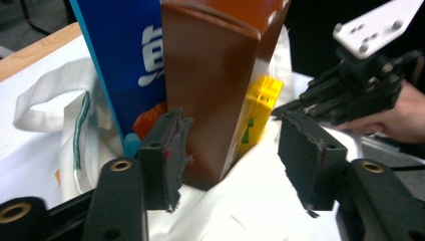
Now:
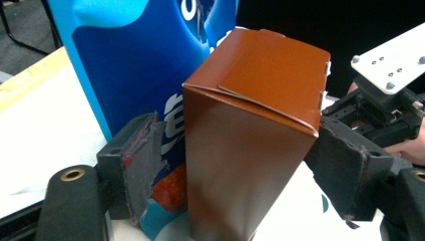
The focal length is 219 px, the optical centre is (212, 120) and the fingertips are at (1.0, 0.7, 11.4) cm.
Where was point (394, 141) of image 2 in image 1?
[372, 109]
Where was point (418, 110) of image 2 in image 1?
[391, 75]
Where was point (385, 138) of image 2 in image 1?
[362, 105]
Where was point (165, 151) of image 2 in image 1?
[145, 84]
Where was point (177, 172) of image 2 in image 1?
[158, 110]
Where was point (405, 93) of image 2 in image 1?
[379, 58]
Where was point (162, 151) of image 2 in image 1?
[142, 83]
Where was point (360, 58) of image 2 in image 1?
[342, 27]
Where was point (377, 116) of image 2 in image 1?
[357, 85]
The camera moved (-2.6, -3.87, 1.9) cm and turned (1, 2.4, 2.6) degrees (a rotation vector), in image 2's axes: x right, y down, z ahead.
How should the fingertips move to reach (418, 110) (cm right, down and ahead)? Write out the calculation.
Match in image 1: (391, 75)
Lens distortion: small
Without the rotation = (391, 75) rotated by (-1, -2.4, -2.6) degrees = (374, 73)
Disparity in x = 374 - 418 = -44 px
Pixels from centre = 374 - 212 = 162 px
Depth = (focal length * move right - pixels from centre * move ahead) / disparity = (219 * (-2.6) - 162 * 1.9) / (-44) = (-569.4 - 307.8) / (-44) = -877.2 / (-44) = 19.9 cm
Right of the camera: about 19.0 cm
Down from the camera: about -0.9 cm
Offset = (right, down, depth) - fingertips = (19.0, -0.9, 19.9) - (1.0, 0.7, 11.4) = (18.0, -1.6, 8.5) cm
Would closing now pinch that exact spot? no
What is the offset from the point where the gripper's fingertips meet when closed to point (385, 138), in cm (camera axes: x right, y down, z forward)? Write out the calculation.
Match in image 1: (362, 105)
Lens distortion: small
Without the rotation = (362, 105) rotated by (-1, -2.4, -2.6) degrees = (348, 103)
Disparity in x = 348 - 385 = -37 px
Pixels from centre = 348 - 212 = 136 px
Depth = (focal length * move right - pixels from centre * move ahead) / disparity = (219 * (-2.6) - 136 * 1.9) / (-37) = (-569.4 - 258.4) / (-37) = -827.8 / (-37) = 22.4 cm
Right of the camera: about 17.9 cm
Down from the camera: about 1.8 cm
Offset = (right, down, depth) - fingertips = (17.9, 1.8, 22.4) - (1.0, 0.7, 11.4) = (16.9, 1.1, 11.0) cm
Would closing now pinch that exact spot? no
